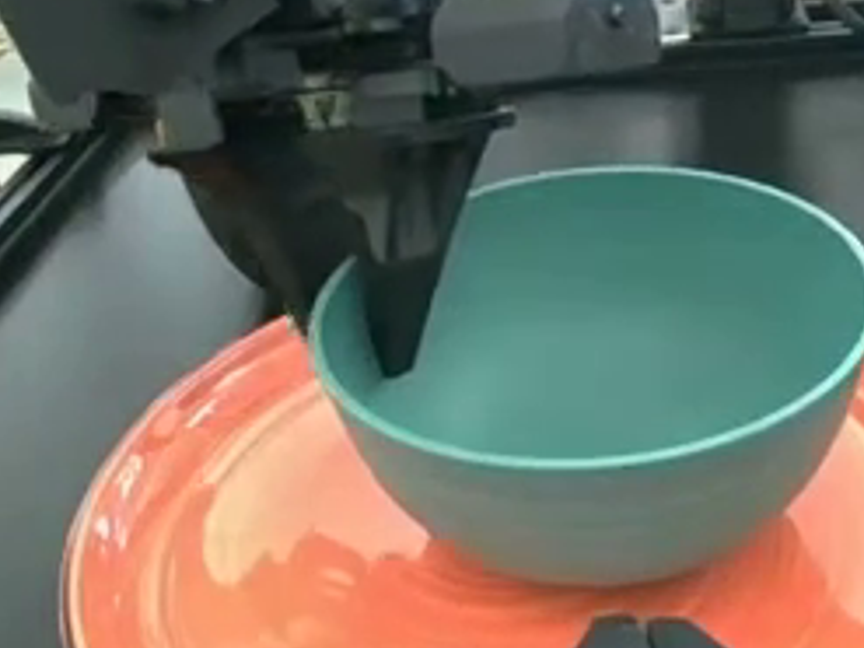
Does a leftward nudge carry the bowl @ <603, 429> away from the centre or toward the centre of the image?
Answer: Toward the centre.
If the picture stays fixed, which way must the frame move to put the bowl @ <603, 429> in the centre, left or right?
Answer: Right.
